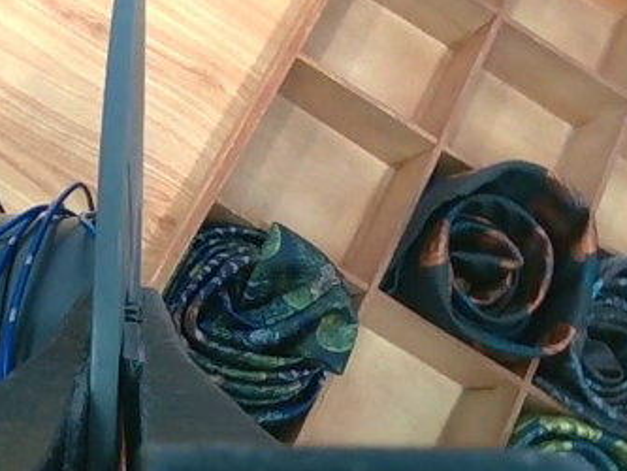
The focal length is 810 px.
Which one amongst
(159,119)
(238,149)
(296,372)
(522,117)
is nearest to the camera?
(296,372)

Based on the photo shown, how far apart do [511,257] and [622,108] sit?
11.5 cm

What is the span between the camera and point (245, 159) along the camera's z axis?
0.421m

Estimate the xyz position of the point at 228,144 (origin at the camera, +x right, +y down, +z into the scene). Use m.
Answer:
(-0.043, -0.046, 0.406)

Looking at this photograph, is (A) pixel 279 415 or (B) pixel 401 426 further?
(B) pixel 401 426

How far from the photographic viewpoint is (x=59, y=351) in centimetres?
10.4

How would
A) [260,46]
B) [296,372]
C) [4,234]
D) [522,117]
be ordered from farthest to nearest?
[522,117] > [260,46] > [296,372] > [4,234]

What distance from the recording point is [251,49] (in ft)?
1.449

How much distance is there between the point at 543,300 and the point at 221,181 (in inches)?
6.24

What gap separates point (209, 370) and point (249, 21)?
0.203m

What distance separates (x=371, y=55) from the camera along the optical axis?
463mm

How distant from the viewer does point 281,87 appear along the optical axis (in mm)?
428

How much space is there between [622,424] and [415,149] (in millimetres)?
154

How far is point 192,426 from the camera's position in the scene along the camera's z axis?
8.3cm

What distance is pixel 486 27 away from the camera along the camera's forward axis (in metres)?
0.445

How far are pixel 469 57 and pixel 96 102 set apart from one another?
0.197 m

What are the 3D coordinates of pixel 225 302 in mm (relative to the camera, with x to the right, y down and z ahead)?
(-38, 28, 345)

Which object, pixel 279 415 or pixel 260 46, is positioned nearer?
pixel 279 415

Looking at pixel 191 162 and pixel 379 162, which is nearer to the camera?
pixel 191 162

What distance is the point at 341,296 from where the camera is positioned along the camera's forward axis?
348mm

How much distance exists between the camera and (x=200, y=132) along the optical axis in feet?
1.381

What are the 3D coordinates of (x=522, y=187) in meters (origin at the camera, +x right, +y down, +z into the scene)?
(0.093, -0.023, 0.397)

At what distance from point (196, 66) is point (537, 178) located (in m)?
0.177
